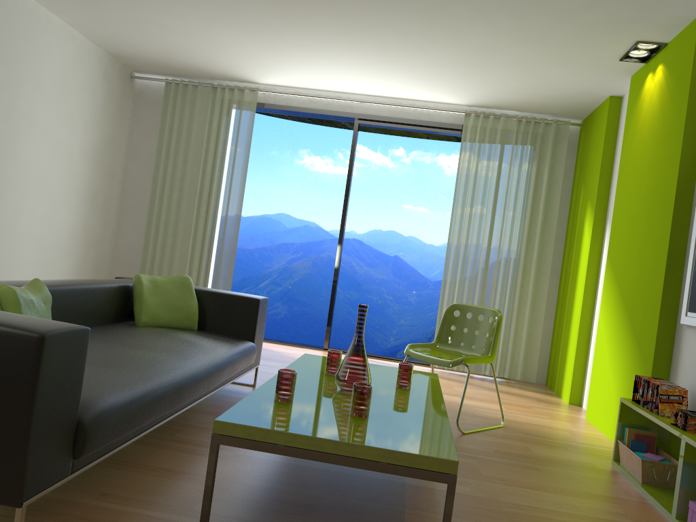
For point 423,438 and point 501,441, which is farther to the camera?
point 501,441

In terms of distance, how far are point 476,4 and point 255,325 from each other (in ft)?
8.11

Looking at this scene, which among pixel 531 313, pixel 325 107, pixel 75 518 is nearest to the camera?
pixel 75 518

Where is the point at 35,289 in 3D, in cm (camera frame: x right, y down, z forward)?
(-137, 12, 265)

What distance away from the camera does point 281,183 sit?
1229 cm

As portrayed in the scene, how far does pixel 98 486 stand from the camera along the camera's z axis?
217 centimetres

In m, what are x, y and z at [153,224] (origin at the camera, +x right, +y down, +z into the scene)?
(-2.03, -0.38, 6.30)

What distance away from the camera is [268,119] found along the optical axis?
40.0ft

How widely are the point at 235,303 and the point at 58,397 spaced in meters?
2.21

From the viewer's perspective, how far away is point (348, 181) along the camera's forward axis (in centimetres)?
626

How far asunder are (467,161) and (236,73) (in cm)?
244

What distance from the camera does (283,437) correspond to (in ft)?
6.46

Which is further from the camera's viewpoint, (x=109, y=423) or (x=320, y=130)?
(x=320, y=130)

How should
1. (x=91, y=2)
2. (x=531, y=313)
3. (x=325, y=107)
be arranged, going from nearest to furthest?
(x=91, y=2) → (x=531, y=313) → (x=325, y=107)

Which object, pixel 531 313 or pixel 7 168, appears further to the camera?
pixel 531 313

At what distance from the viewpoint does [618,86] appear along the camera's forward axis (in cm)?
486

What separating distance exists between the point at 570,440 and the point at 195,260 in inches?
158

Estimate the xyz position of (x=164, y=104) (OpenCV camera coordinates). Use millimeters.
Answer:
(-1933, -1647, 6338)

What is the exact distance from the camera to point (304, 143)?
12367mm

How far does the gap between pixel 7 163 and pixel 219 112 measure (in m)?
2.21

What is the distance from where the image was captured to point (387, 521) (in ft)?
7.26

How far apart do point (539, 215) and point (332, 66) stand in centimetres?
245

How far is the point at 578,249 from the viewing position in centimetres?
543
